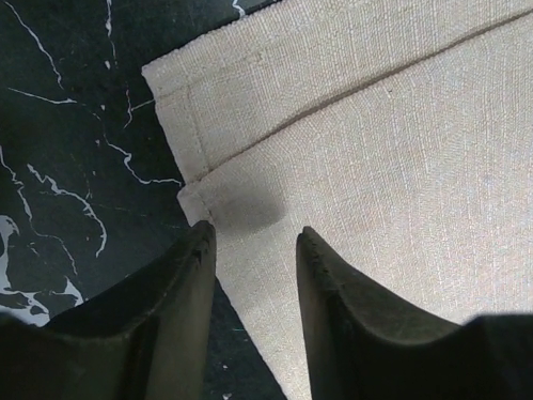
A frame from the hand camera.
Compute the distance along the gripper's forward axis from the finger tips to the plain tan woven cloth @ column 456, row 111. (Unit: cm)
=> approx. 3.6cm
Should you shift left or right to be lined up with the plain tan woven cloth?
=> right
